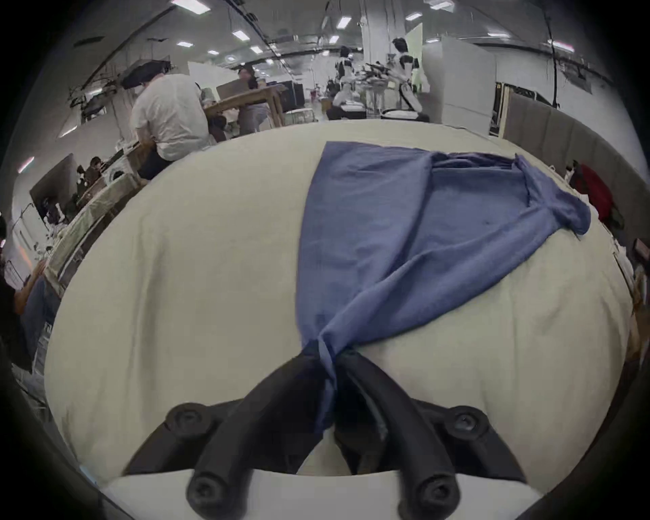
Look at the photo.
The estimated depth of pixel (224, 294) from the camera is 15.1 centimeters.
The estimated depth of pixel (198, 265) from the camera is 17.8 centimeters.
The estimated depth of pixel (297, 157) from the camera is 36.7 centimeters.
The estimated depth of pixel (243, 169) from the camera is 36.4 centimeters.
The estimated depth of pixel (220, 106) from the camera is 106.9 centimeters.
